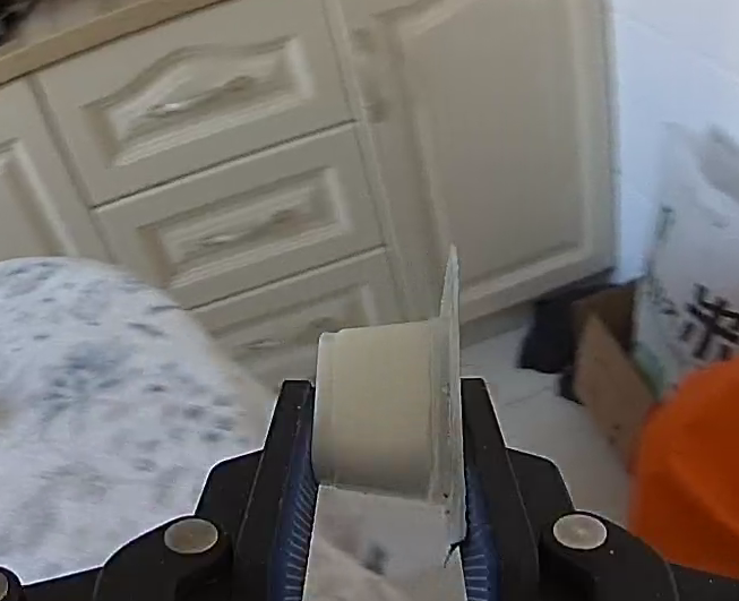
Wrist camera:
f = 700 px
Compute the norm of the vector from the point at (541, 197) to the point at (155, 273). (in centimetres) roughly 63 cm
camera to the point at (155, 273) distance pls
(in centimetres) roughly 102 cm
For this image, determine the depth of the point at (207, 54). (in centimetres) roughly 84 cm
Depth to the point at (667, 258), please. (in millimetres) roughly 811 mm
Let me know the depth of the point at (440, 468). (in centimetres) roughly 10 cm
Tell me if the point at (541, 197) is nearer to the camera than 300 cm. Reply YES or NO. YES
